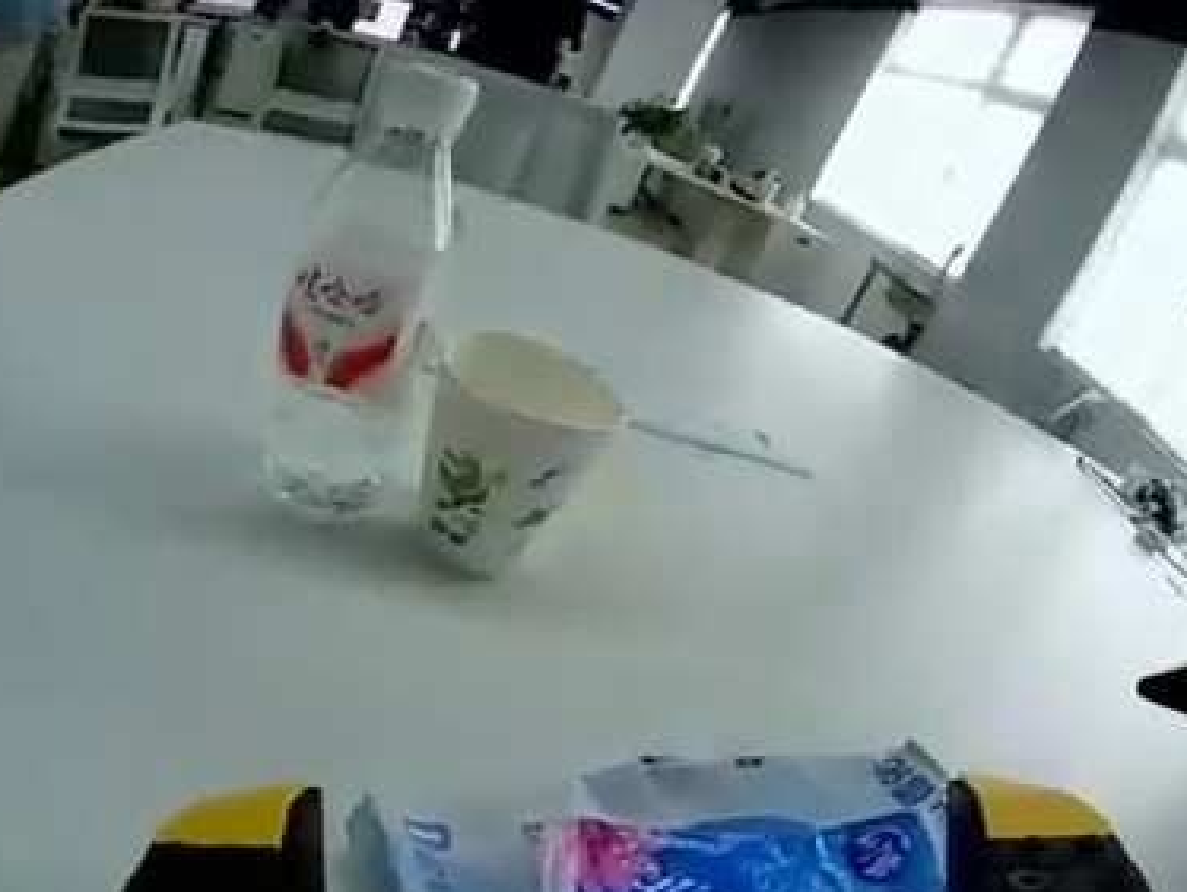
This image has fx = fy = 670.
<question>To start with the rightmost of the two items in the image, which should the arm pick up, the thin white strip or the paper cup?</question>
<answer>the thin white strip</answer>
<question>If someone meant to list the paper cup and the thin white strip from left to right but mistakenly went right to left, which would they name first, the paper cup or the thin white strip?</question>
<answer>the thin white strip</answer>
